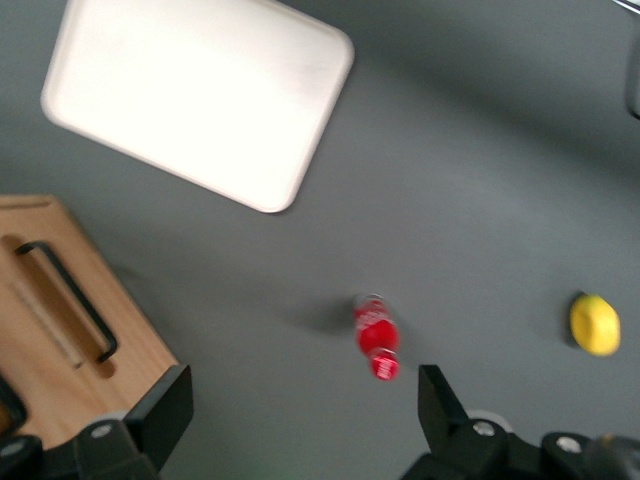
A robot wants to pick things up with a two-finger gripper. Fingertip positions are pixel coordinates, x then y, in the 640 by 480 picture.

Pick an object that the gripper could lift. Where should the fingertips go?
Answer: [[563, 327], [620, 315]]

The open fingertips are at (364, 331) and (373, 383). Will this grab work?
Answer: Yes

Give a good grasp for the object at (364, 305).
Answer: [[349, 353], [412, 352]]

